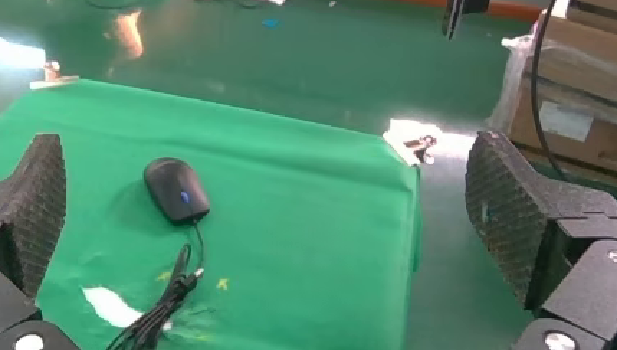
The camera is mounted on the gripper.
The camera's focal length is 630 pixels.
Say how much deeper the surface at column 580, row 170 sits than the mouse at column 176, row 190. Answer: 54.1 inches
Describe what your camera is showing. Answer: A dark wired computer mouse with its cable bundled up lies on a green cloth held by clips, with gripper fingers at both sides and cardboard boxes in the background.
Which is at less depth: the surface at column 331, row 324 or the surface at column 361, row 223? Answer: The surface at column 331, row 324
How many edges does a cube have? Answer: Twelve edges
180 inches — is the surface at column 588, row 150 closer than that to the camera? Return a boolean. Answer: True
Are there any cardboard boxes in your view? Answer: Yes, there are cardboard boxes at the upper right.
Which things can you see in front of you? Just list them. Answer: Computer mouse, cable, green cloth, clips, cardboard boxes
